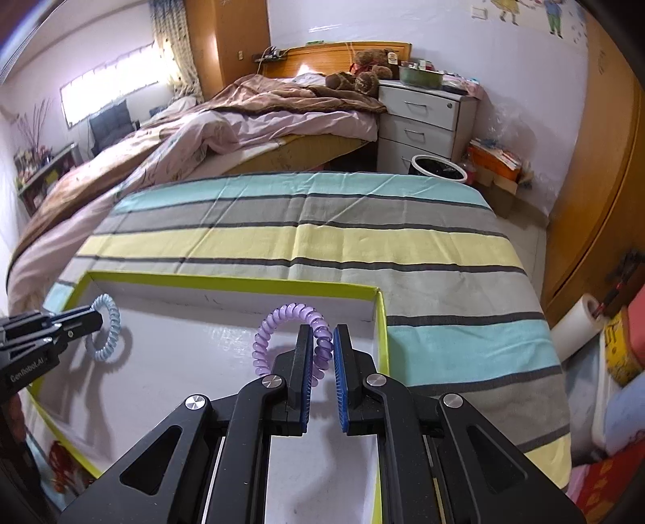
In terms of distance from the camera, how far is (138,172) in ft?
1.689

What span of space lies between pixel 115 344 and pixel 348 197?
0.271 metres

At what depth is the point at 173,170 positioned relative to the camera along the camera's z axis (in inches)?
22.65

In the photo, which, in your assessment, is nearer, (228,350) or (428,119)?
(228,350)

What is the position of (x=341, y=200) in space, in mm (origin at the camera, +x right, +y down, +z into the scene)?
(23, -76, 262)

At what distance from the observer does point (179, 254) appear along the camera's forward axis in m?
0.224

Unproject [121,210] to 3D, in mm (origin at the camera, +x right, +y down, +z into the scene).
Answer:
(-338, -103, 314)

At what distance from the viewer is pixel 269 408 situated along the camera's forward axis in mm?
65

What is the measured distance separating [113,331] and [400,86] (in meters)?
1.224

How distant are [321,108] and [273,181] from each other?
0.824 metres

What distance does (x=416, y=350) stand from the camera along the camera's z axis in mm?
145

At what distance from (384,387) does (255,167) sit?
84.2 cm

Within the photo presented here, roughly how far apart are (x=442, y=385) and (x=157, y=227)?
13.20 inches

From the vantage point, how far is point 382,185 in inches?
11.00

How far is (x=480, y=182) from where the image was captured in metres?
1.032

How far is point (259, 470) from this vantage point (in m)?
0.040

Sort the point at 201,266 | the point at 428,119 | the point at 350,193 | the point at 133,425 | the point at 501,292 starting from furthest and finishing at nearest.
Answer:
1. the point at 428,119
2. the point at 350,193
3. the point at 201,266
4. the point at 501,292
5. the point at 133,425

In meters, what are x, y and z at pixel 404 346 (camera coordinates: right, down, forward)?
(0.054, 0.049, 0.148)

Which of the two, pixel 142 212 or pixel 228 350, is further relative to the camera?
pixel 142 212

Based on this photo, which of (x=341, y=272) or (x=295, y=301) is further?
(x=341, y=272)

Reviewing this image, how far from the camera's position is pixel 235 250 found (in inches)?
8.72

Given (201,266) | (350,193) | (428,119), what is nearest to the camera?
(201,266)

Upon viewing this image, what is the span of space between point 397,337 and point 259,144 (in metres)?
0.831
